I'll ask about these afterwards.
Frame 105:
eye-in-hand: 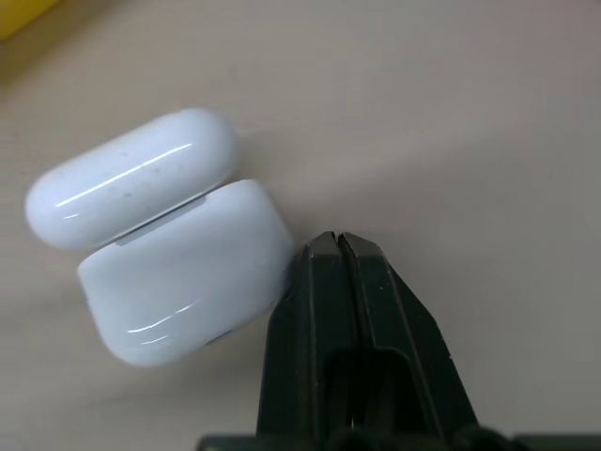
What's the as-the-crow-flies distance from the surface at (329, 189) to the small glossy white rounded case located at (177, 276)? ~5.2 centimetres
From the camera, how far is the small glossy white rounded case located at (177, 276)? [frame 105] ~8.6 centimetres
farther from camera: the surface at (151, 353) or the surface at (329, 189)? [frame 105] The surface at (329, 189)
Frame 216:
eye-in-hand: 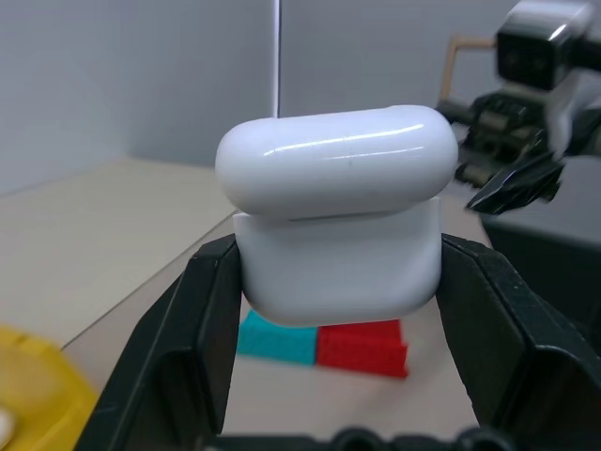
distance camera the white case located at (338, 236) ~8.7 centimetres
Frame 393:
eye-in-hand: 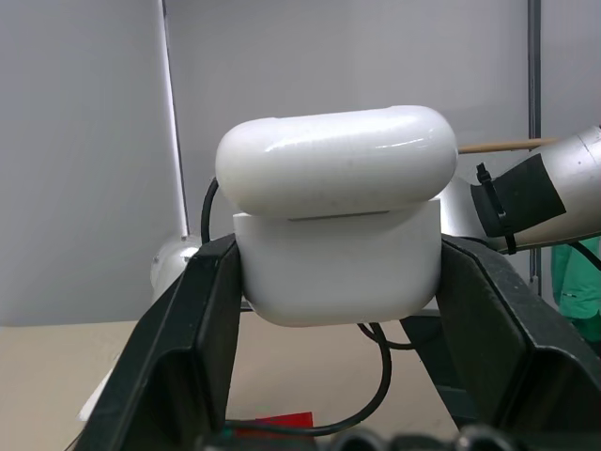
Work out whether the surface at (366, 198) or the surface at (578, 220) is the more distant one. The surface at (578, 220)
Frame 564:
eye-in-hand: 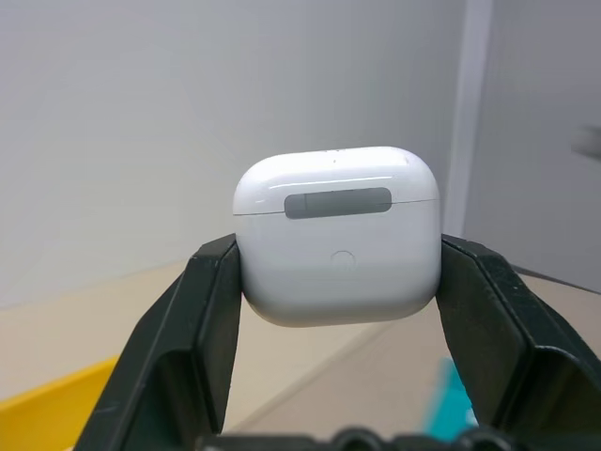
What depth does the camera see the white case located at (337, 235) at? ~8.6 centimetres
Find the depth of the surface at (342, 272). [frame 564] ~8.6 centimetres
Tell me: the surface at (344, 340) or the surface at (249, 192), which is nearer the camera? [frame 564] The surface at (249, 192)
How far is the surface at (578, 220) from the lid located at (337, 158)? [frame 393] ~24.3 centimetres
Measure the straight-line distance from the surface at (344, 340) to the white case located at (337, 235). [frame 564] ~40.1 centimetres
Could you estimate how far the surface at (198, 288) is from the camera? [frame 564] ~7.1 centimetres
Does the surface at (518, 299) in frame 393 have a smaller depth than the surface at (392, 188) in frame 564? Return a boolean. True
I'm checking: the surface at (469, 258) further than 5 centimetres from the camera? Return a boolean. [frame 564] True
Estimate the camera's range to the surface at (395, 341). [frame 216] ~27.9 centimetres
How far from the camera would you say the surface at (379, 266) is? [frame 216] ~8.8 centimetres
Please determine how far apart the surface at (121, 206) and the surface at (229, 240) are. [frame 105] ~2.6 centimetres
